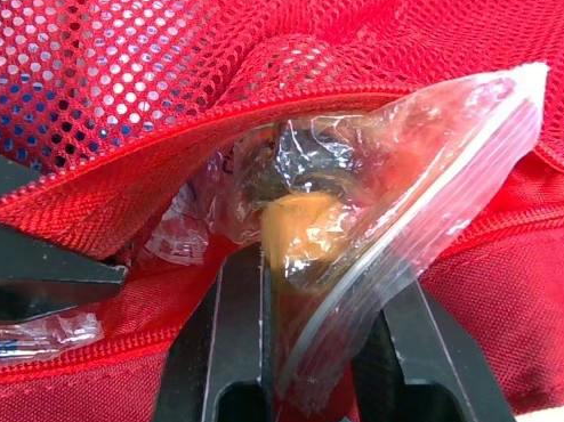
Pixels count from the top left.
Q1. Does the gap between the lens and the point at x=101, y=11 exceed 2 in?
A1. Yes.

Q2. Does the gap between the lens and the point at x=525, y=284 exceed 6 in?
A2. No.

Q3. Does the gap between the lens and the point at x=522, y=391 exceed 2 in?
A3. Yes.

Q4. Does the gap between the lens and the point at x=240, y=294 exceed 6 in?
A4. No.

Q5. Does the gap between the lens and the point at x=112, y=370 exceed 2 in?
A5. Yes.

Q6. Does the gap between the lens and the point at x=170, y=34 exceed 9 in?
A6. No.

